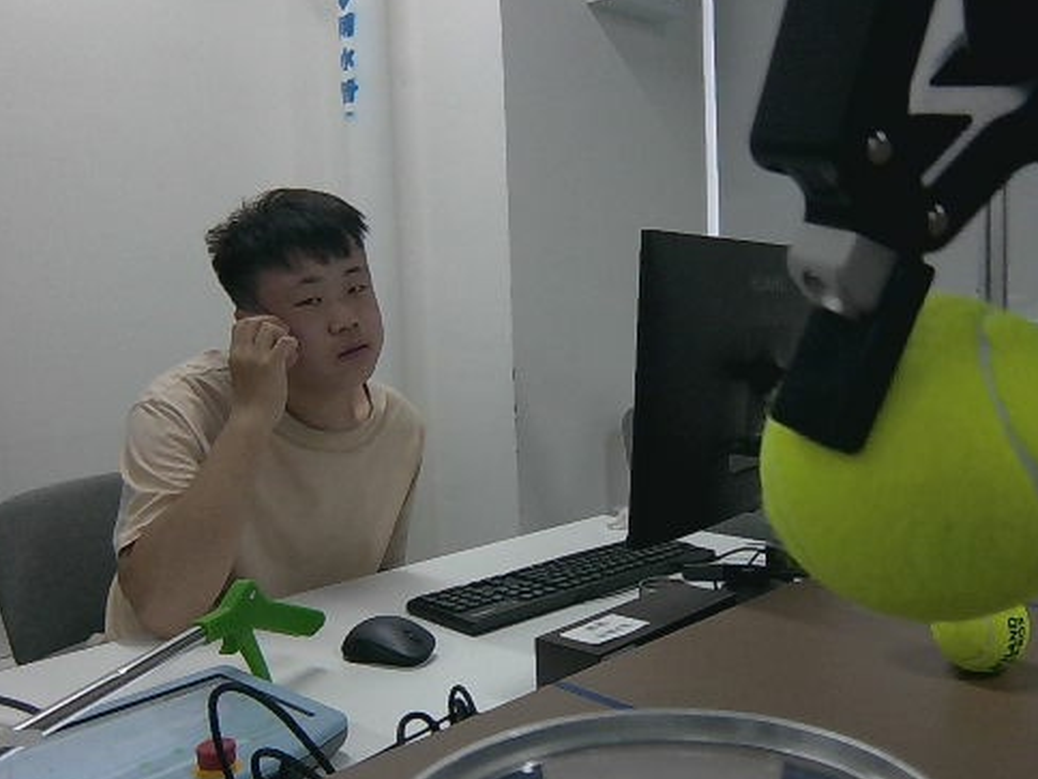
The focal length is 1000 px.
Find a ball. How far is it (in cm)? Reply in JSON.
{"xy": [991, 642], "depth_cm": 70.6}
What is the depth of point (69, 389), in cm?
225.6
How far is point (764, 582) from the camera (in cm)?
119.5
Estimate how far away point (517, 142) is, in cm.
234.0
